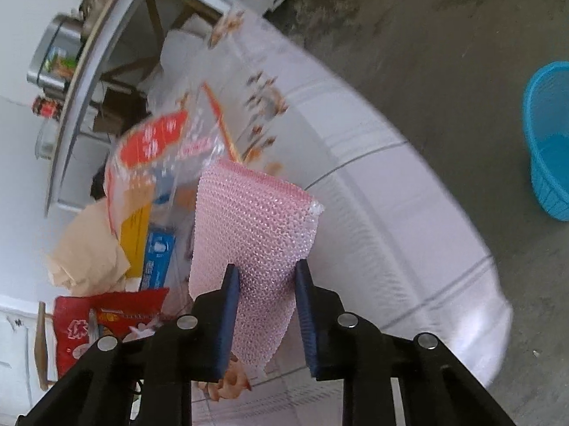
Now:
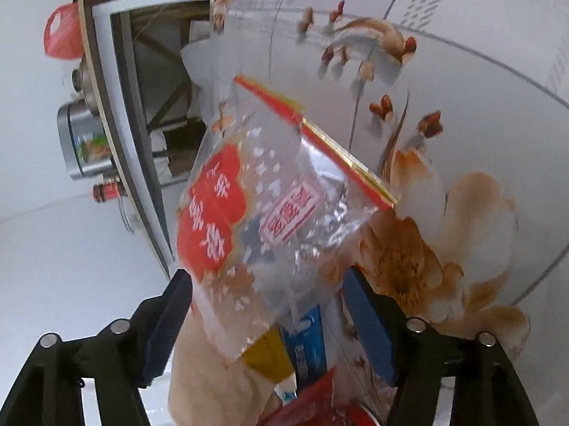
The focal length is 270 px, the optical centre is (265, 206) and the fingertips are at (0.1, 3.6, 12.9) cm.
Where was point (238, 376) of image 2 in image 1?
[111, 249]
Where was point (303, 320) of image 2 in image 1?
[161, 243]
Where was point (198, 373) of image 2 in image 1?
[85, 236]
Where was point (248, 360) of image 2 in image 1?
[122, 242]
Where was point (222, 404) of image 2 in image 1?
[93, 262]
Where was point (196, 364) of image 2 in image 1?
[88, 228]
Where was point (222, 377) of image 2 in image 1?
[100, 246]
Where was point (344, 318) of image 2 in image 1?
[189, 245]
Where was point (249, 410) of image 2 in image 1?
[107, 275]
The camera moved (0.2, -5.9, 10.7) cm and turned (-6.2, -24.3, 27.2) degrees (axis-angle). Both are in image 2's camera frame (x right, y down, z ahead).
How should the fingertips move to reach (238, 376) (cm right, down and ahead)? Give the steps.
In image 1: (111, 249)
Lens distortion: too large to triangulate
Estimated depth: about 15.3 cm
Right of the camera: about -1.8 cm
Down from the camera: about 11.4 cm
From the fingertips = (right, down, depth) - fingertips = (-1.8, 11.4, 15.3) - (0.1, 3.6, 12.9) = (-1.9, 7.8, 2.4) cm
Between the fingers? no
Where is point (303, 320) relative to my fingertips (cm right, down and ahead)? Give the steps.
In image 1: (161, 243)
Lens distortion: small
With the camera's turn undone = (161, 243) rotated by (6.2, 24.3, -27.2) degrees = (296, 227)
Shift in y = 227 - 320 = -93 px
Pixels from centre = 227 - 206 = 21 px
Depth = (focal length * move down - pixels from centre * move ahead) / shift = (270 * (-5.9) - 21 * 10.7) / (-93) = (-1593 - 224.7) / (-93) = -1817.7 / (-93) = 19.5 cm
Right of the camera: about 3.0 cm
Down from the camera: about 9.0 cm
From the fingertips = (right, down, depth) - fingertips = (3.0, 9.0, 19.5) - (0.1, 3.6, 12.9) = (2.9, 5.4, 6.6) cm
Between the fingers? no
